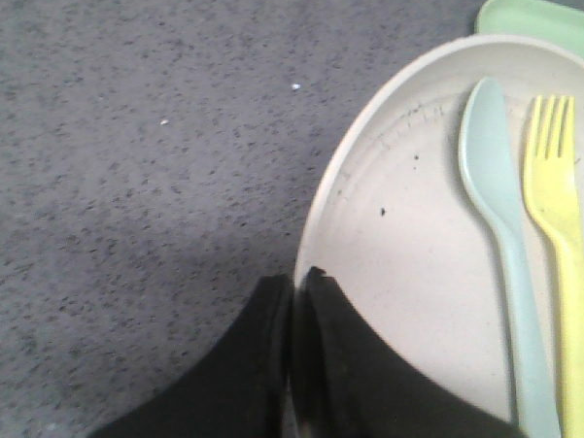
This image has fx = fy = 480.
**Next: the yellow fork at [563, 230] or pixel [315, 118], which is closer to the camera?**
The yellow fork at [563, 230]

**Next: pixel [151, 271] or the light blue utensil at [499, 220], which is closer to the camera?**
The light blue utensil at [499, 220]

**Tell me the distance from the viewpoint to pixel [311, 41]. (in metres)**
0.318 m

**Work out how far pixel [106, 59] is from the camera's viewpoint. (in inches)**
11.1 in

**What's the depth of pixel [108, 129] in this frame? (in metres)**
0.267 m

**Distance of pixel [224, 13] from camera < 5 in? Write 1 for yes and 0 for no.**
0

